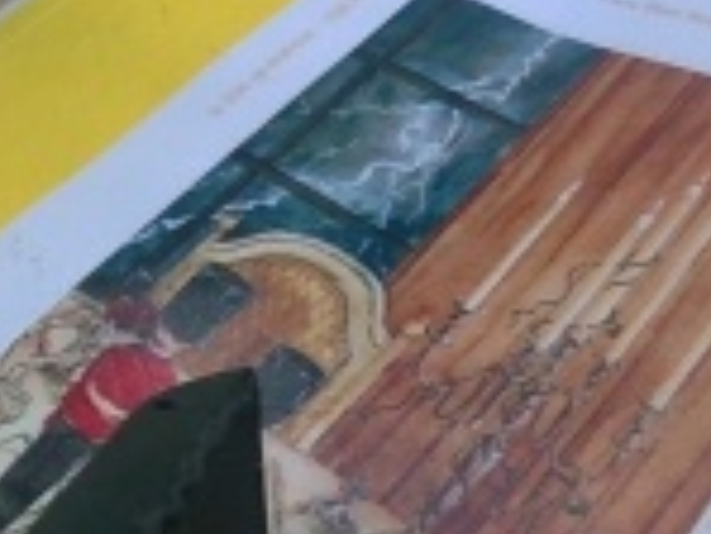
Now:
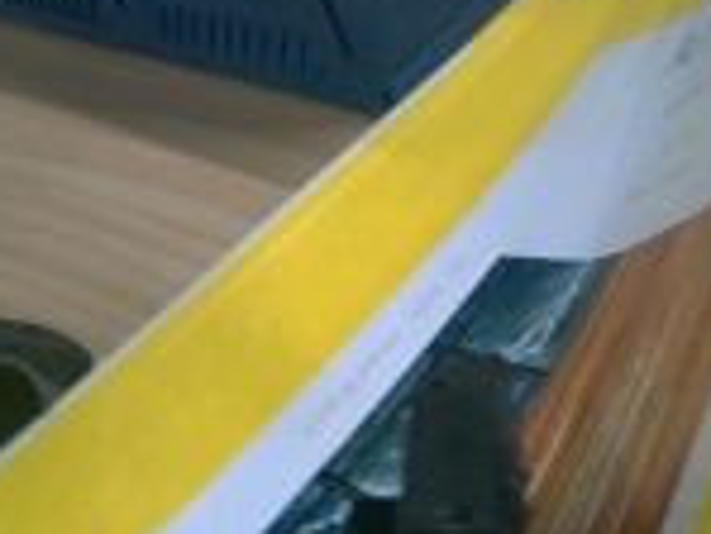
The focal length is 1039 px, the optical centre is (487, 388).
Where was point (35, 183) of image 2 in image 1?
out of view
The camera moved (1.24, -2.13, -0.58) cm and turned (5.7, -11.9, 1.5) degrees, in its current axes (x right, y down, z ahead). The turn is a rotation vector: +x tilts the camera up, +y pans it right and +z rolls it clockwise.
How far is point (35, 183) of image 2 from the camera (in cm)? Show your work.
In image 1: out of view, so can't triangulate
Depth ≈ 25.2 cm
